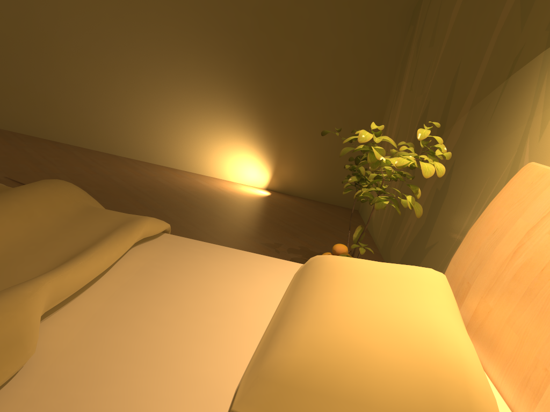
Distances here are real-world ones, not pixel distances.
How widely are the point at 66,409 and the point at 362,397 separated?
480 millimetres

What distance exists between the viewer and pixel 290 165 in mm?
4396

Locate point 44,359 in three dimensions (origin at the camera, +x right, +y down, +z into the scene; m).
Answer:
(-0.42, 0.28, 0.86)

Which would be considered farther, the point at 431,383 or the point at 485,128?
the point at 485,128

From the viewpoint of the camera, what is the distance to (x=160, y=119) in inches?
171

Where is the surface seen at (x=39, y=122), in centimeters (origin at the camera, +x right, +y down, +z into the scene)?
(-217, -77, 439)

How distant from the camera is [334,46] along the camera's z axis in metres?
4.13

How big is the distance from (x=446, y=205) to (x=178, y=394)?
178cm

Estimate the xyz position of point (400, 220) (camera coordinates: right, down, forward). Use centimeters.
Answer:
(79, 9, 299)

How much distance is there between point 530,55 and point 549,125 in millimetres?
386

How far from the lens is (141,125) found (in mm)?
4362

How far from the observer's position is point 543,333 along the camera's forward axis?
104 centimetres

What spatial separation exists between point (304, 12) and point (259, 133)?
110cm

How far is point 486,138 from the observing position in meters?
2.01

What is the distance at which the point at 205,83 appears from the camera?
4248 millimetres

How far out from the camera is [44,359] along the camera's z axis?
860 mm

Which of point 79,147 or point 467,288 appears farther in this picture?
point 79,147

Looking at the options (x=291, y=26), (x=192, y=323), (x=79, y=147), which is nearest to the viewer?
(x=192, y=323)

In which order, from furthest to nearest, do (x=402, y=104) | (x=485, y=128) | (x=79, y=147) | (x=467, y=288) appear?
(x=79, y=147) → (x=402, y=104) → (x=485, y=128) → (x=467, y=288)

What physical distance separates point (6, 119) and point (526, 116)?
4.34 m

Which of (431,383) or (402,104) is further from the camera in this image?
(402,104)

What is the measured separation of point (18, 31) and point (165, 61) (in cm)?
132

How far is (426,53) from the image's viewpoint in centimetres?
328
